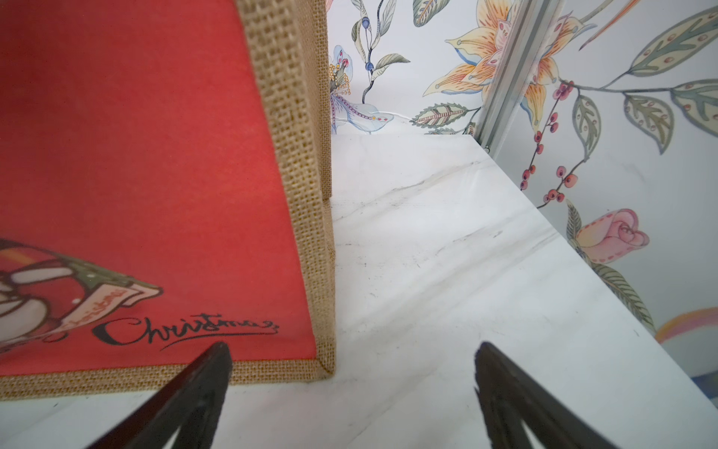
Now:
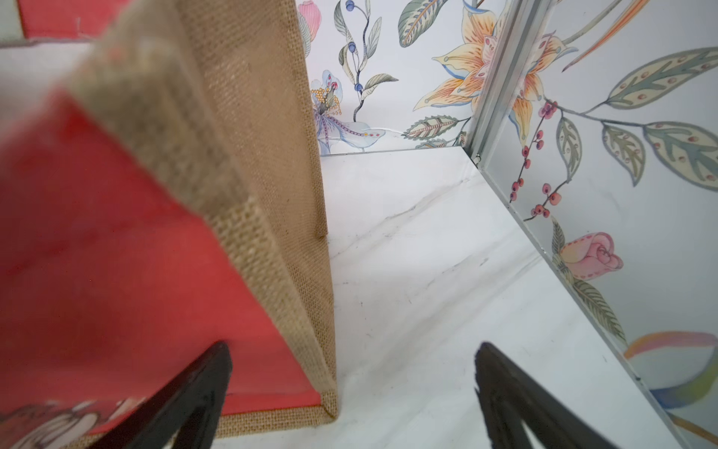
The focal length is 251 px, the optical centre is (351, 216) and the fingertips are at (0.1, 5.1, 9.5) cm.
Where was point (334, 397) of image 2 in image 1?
[333, 352]
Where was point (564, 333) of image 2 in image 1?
[589, 305]
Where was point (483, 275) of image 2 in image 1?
[497, 246]
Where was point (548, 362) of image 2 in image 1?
[573, 334]
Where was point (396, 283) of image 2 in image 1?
[404, 247]
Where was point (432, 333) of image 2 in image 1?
[443, 297]
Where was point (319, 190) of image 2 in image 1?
[327, 156]
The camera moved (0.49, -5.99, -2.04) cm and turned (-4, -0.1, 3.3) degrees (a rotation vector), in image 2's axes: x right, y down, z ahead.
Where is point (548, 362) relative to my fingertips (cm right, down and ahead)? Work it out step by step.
Match in image 1: (573, 334)
Lens distortion: small
Without the rotation = (573, 334) rotated by (4, 0.1, -3.3) degrees = (573, 301)
Disparity in y = 301 - 362 = -61 px
Pixels from centre = 301 - 216 = 85 px
Depth = (focal length · move down - pixels from centre · move ahead) / disparity = (251 · (-5.99) - 85 · (-2.04)) / (-61) = (-1503.49 - (-173.4)) / (-61) = -1330.09 / (-61) = 21.8 cm
Right of the camera ≈ 17.2 cm
Down from the camera ≈ 11.9 cm
Offset = (right, down, depth) - fingertips = (17.2, 11.9, 21.8) - (0.1, 5.1, 9.5) = (17.1, 6.8, 12.3) cm
Would the fingertips close on that exact spot? no
